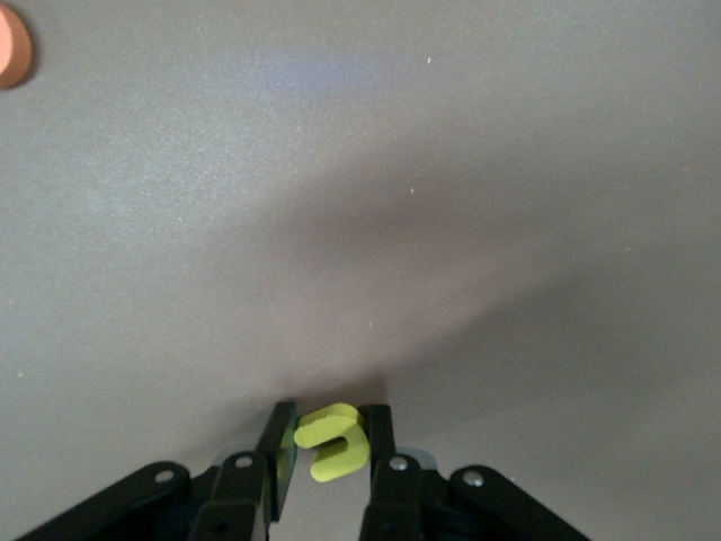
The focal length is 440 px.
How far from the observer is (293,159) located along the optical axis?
143 millimetres

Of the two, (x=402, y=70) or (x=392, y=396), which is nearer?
(x=402, y=70)

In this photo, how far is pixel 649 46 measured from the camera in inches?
5.48

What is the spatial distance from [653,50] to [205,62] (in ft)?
0.472

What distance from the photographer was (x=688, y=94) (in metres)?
0.142

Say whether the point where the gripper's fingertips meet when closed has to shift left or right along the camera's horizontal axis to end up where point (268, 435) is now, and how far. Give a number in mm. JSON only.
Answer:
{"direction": "left", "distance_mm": 18}

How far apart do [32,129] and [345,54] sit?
0.340ft

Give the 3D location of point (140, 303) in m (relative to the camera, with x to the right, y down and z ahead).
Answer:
(-0.078, 0.011, 0.151)

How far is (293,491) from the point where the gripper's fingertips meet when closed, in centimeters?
2.9

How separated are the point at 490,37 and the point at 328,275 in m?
0.093

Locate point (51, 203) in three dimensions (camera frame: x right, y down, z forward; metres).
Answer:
(-0.104, -0.023, 0.144)

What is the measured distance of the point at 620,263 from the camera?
152 millimetres

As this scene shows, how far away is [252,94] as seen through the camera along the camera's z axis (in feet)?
0.456

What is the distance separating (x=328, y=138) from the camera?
0.142 meters

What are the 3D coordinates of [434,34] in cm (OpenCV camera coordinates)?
(2.2, -7.5, 13.7)

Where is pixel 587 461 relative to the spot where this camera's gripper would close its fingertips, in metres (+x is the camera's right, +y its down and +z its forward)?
(0.097, 0.013, 0.003)

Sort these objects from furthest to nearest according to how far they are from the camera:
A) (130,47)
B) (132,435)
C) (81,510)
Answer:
(132,435) → (130,47) → (81,510)

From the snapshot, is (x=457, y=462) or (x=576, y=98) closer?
(x=576, y=98)

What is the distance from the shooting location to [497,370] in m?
0.159

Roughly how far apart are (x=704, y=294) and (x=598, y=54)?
0.304 feet

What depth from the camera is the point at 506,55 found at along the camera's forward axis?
0.139 meters

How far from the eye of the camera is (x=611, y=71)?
14.0cm

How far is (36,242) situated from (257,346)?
0.269 feet

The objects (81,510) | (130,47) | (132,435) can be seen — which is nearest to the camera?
(81,510)

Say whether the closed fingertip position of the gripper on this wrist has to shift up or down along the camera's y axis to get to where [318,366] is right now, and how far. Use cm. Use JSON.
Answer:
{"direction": "up", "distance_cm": 2.6}
